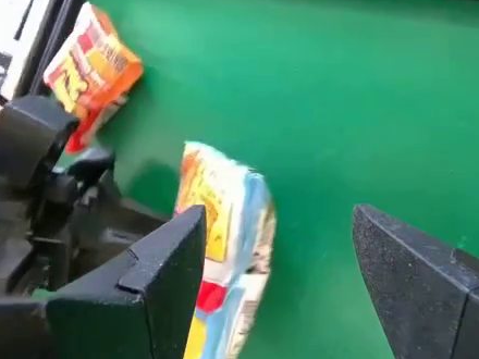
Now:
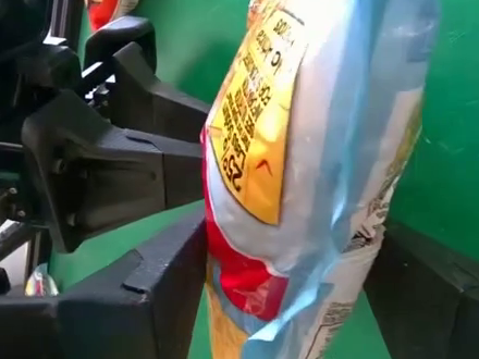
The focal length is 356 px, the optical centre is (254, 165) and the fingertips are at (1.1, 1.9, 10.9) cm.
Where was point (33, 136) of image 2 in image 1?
[67, 233]
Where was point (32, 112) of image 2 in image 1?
[64, 221]
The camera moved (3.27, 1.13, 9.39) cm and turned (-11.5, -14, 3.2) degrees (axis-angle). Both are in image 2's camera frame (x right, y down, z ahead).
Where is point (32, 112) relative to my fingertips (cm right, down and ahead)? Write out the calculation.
Match in image 1: (64, 221)
Lens distortion: small
With the camera's turn undone = (64, 221) rotated by (11.5, 14, -3.2) degrees = (168, 154)
Shift in x = 168 − 32 = 136 px
Pixels from centre = 168 − 254 = -86 px
Depth = (focal length × move right − pixels from centre × move ahead) / shift = (356 × 3.27 − (-86) × 9.39) / 136 = (1164.12 − (-807.54)) / 136 = 1971.66 / 136 = 14.5 cm
Right of the camera ≈ -9.2 cm
Down from the camera ≈ -2.2 cm
Offset = (right, down, depth) − fingertips = (-9.2, -2.2, 14.5) − (1.1, 1.9, 10.9) = (-10.3, -4.1, 3.6) cm
Between the fingers? no
